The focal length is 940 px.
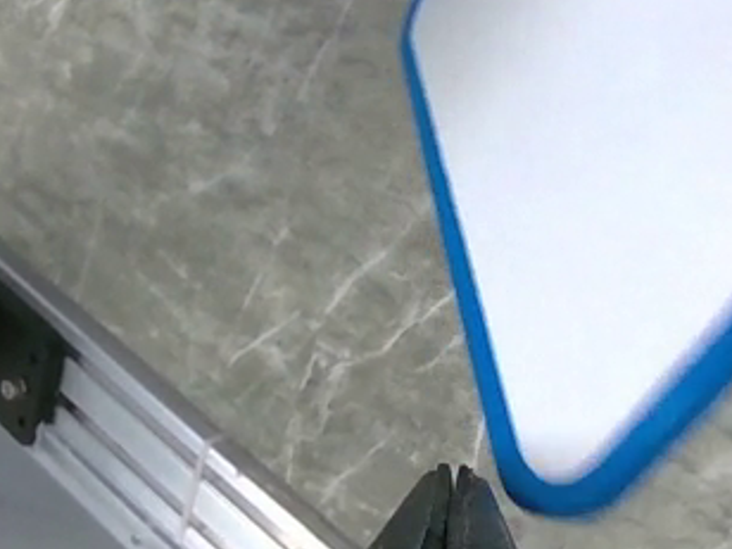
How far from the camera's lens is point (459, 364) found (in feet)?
1.101

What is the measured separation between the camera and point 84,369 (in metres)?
0.485

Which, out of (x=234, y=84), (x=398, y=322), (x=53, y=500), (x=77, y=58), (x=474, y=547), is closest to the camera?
(x=474, y=547)

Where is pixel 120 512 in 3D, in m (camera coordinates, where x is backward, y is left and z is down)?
(-0.479, 0.123, 0.120)

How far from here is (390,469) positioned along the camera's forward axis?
364 mm

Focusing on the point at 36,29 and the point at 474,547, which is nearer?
the point at 474,547

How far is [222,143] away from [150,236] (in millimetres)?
65

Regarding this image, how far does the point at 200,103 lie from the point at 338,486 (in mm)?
168

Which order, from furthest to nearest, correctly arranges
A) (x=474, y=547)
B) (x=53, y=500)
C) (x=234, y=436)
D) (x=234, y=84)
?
1. (x=53, y=500)
2. (x=234, y=436)
3. (x=234, y=84)
4. (x=474, y=547)

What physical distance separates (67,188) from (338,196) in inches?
6.81

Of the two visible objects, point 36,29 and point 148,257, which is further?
point 36,29

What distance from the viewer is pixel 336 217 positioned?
36.5cm

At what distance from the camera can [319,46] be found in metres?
0.360

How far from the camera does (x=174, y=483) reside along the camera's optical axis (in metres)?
0.450

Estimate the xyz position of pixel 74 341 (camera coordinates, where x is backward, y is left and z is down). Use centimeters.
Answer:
(-48.5, 14.4, 3.4)

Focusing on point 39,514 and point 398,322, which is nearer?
point 398,322

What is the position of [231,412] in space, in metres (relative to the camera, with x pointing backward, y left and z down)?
(-0.419, 0.059, 0.061)

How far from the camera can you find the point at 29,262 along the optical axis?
505mm

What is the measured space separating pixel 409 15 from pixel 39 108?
23.1 centimetres

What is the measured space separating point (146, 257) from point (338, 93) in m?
0.137

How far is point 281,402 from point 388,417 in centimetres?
5.8

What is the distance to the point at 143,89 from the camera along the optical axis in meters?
0.427

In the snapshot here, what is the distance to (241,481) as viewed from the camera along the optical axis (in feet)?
1.377
